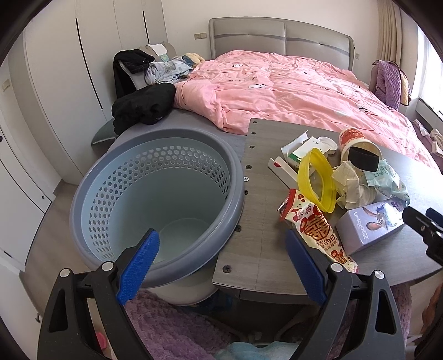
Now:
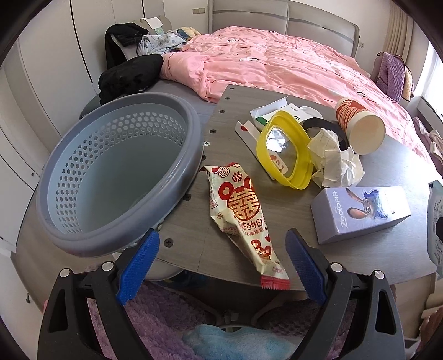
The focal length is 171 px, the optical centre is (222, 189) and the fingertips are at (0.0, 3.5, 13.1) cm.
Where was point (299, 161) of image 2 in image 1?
[325, 189]
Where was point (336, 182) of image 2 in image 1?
[356, 203]
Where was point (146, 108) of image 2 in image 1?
[176, 142]
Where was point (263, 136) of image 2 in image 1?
[303, 173]
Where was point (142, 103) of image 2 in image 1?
[172, 137]
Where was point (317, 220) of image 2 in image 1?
[344, 236]
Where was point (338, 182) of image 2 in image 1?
[357, 203]
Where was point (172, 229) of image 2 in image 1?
[229, 257]
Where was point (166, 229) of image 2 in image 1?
[223, 258]
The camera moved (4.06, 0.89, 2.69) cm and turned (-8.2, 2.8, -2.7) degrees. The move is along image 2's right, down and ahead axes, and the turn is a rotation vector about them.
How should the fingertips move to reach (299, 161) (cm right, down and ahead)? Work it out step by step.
Same point in image 1: (325, 189)
Lens distortion: too large to triangulate
Depth by eye ≈ 17.2 cm
Right of the camera ≈ 8.5 cm
Down from the camera ≈ -3.0 cm
From the fingertips = (right, down, depth) − fingertips = (8.5, -3.0, 17.2) − (0.0, 3.5, 13.1) = (8.5, -6.5, 4.1) cm
Would the fingertips close on that exact spot? no
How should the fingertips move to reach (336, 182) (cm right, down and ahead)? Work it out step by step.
Same point in image 1: (356, 203)
Lens distortion: too large to triangulate
Depth by eye ≈ 13.8 cm
Right of the camera ≈ 11.0 cm
Down from the camera ≈ -0.7 cm
From the fingertips = (right, down, depth) − fingertips = (11.0, -0.7, 13.8) − (0.0, 3.5, 13.1) = (11.0, -4.2, 0.7) cm
Would the fingertips close on that exact spot? no
